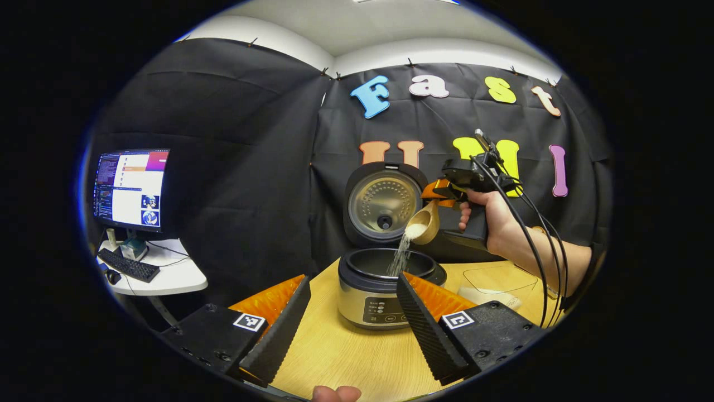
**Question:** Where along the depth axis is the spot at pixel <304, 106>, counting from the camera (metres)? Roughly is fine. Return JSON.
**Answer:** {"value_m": 0.89}

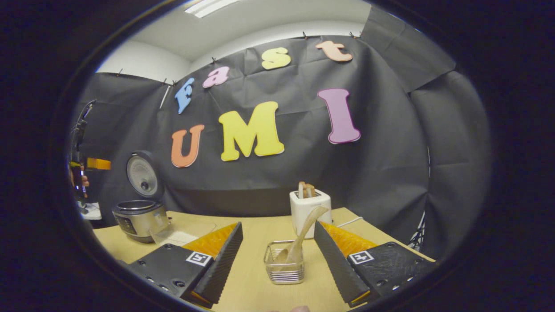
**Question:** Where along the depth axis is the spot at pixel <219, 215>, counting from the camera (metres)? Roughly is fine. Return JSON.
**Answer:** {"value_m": 0.76}

